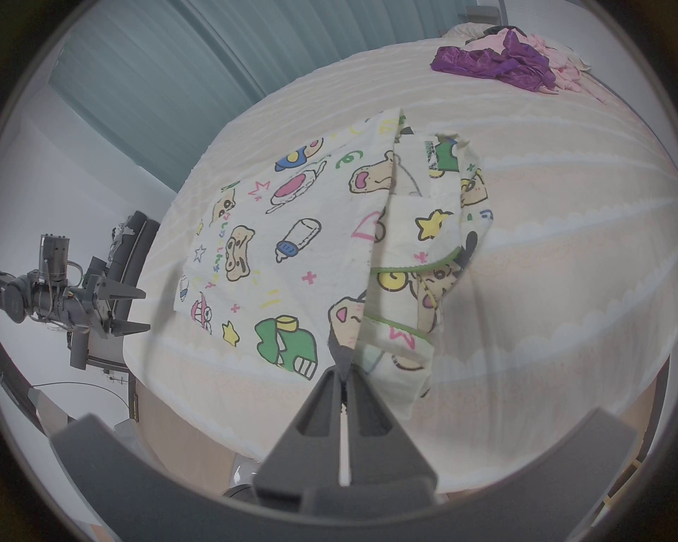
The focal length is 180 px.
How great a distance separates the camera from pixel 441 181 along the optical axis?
0.098 meters

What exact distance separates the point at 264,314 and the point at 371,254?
82mm

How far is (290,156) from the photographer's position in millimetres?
167

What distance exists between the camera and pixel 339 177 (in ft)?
0.408

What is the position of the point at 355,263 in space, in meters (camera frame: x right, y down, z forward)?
(0.009, -0.004, 0.094)

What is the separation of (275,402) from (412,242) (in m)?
0.147

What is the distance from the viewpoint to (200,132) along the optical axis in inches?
43.42

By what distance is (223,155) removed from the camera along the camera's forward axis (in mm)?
476

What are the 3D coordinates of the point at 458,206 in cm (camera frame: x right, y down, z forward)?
(6.7, -3.6, 8.7)

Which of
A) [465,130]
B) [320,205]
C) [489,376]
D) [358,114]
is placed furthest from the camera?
[358,114]

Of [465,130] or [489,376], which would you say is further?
[465,130]

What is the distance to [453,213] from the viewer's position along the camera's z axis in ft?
0.283

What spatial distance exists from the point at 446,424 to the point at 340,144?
8.66 inches

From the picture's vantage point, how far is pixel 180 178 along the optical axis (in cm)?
146.9

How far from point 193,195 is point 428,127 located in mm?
600

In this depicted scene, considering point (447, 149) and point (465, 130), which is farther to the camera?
point (465, 130)

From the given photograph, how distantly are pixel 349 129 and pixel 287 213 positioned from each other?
0.348 ft

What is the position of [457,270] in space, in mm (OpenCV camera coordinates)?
(67, -1, 92)

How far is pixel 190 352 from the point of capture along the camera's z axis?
0.577ft

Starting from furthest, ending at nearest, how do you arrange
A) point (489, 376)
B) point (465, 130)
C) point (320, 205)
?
1. point (465, 130)
2. point (320, 205)
3. point (489, 376)

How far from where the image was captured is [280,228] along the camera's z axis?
5.01 inches

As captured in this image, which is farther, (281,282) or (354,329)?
(281,282)

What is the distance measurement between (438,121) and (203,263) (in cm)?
31.3
